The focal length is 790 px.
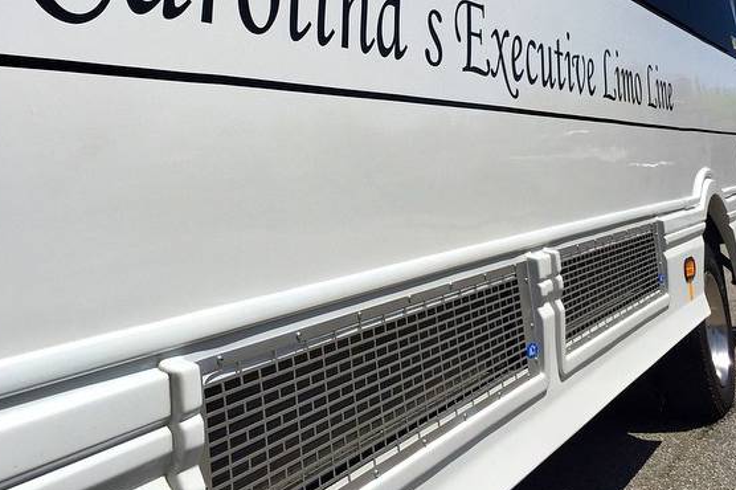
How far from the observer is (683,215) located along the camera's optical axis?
360 cm

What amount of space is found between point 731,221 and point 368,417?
11.7 feet

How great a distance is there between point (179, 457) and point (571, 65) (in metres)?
1.96

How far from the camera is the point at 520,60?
2.33m

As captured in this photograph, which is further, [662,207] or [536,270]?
[662,207]

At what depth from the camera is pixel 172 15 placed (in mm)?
1290

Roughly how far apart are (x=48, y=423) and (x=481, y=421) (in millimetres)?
1179

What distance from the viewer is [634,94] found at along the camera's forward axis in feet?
10.4

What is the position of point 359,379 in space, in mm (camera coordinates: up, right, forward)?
(-279, -18, 1643)

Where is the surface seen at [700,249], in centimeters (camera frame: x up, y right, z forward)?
(-2, 163, 384)

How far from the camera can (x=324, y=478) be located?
156 centimetres

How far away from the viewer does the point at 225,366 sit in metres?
1.32

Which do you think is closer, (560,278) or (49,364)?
(49,364)

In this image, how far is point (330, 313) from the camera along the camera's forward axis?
5.11ft

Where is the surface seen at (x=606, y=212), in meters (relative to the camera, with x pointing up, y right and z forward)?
(0.12, 0.86, 2.84)

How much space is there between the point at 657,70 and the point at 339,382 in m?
2.53

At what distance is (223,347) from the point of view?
132 cm

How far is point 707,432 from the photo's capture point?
13.3 ft

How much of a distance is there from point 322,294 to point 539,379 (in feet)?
3.14

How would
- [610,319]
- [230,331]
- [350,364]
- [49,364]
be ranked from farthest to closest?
[610,319], [350,364], [230,331], [49,364]

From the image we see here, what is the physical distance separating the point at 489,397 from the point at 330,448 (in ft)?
2.05

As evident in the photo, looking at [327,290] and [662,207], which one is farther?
[662,207]

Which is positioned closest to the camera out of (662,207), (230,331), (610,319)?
(230,331)
